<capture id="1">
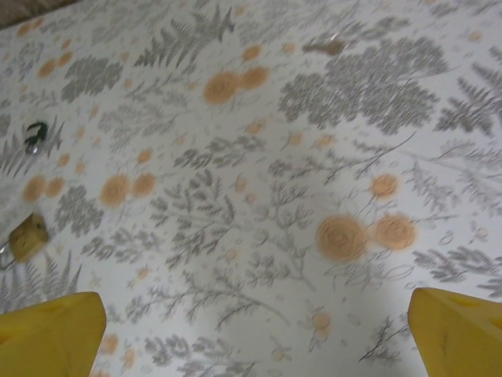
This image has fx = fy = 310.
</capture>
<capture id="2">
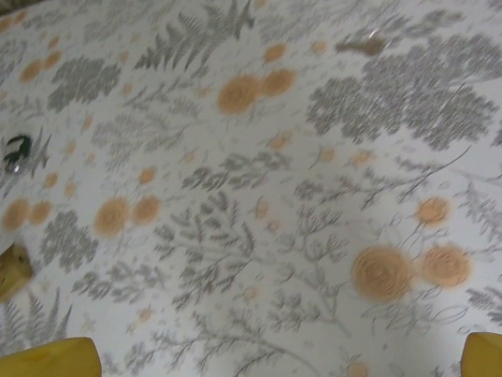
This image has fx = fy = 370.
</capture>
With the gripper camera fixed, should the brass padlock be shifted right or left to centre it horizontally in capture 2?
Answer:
right
